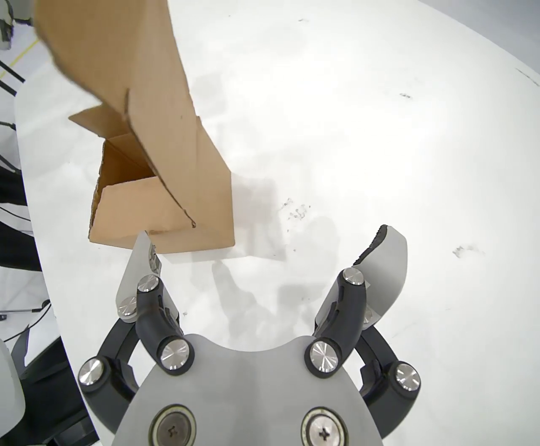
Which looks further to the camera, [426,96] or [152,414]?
[426,96]

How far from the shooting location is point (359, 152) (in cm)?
19.1

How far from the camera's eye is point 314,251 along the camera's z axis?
0.578 ft

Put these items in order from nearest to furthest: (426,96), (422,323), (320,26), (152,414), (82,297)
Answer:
(152,414), (422,323), (426,96), (82,297), (320,26)

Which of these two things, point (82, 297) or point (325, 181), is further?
point (82, 297)

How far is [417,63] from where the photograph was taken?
8.03 inches

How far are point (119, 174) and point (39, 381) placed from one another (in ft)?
2.120

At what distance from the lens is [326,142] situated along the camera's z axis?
0.202 meters

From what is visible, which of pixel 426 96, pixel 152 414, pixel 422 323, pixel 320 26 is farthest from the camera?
pixel 320 26

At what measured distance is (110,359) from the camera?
0.073 meters

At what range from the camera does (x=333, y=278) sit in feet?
0.547

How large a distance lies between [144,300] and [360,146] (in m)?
0.211

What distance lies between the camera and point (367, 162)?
0.187 metres

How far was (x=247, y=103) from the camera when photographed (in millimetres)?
237

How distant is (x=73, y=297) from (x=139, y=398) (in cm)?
23.7

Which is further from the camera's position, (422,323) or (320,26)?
(320,26)

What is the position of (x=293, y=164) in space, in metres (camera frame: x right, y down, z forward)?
(0.037, -0.054, 0.203)

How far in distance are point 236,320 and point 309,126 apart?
202 millimetres

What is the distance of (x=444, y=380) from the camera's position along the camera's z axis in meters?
0.130

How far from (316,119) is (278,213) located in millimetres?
112

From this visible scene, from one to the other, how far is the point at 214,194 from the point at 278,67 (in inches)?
7.73

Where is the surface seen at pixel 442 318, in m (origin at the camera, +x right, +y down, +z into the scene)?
(0.142, 0.075, 0.142)

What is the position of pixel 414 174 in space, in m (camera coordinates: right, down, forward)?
(0.144, -0.040, 0.175)
